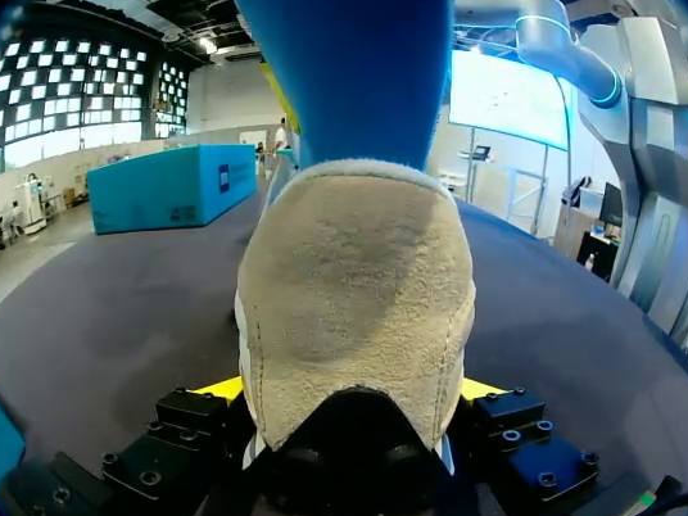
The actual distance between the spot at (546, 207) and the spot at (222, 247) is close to 3636 millimetres.
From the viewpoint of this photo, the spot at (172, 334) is 168 millimetres away.
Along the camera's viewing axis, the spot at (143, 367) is 133 millimetres out.
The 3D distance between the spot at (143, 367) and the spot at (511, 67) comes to 2374 millimetres.
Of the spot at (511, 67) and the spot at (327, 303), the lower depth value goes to the spot at (327, 303).
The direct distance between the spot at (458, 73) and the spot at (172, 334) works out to 2247 millimetres.
